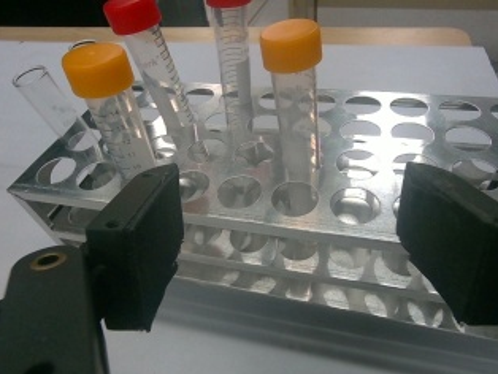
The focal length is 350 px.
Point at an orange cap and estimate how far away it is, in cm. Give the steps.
Location: (291, 43)
Endpoints: (260, 45), (321, 45)
Apparent span = 321 − 260 = 61 px
True span ≈ 2.0 cm
Depth = focal length × true span ÷ apparent span = 350 × 2.0 ÷ 61 = 11.5 cm
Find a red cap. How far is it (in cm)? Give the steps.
Location: (137, 19)
Endpoints: (107, 17), (160, 17)
Apparent span = 160 − 107 = 53 px
True span ≈ 2.1 cm
Depth = focal length × true span ÷ apparent span = 350 × 2.1 ÷ 53 = 13.9 cm
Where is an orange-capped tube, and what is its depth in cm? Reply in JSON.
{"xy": [94, 62], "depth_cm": 11.0}
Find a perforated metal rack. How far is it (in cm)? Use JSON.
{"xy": [324, 257], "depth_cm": 14.3}
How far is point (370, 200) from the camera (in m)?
0.137
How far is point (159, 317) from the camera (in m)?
0.186
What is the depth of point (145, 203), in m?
0.078
